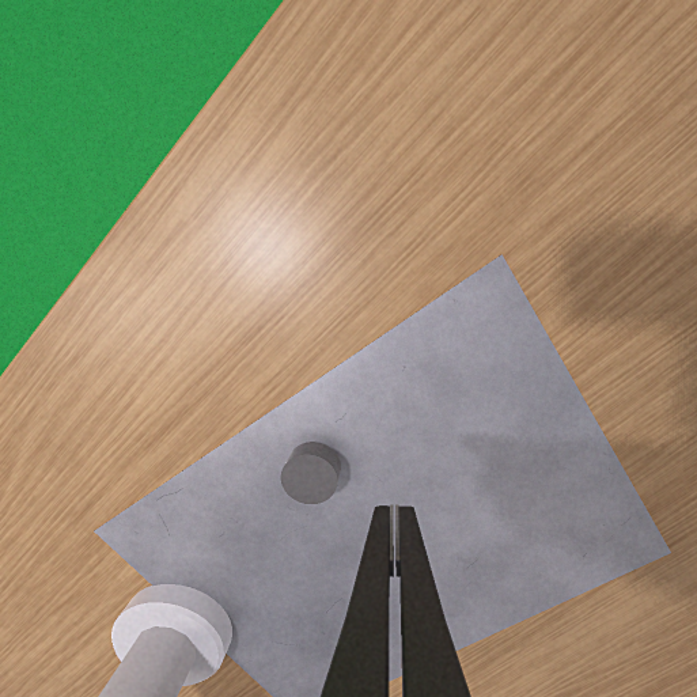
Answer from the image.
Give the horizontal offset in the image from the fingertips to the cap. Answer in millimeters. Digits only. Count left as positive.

53

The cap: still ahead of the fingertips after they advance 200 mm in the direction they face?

No.

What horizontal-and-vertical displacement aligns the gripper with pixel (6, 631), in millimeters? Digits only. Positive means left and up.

(333, -216)

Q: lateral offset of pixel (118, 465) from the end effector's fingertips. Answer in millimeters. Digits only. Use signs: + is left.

198

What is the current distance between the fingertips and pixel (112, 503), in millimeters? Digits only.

251

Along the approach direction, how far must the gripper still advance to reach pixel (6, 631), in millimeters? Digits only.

106

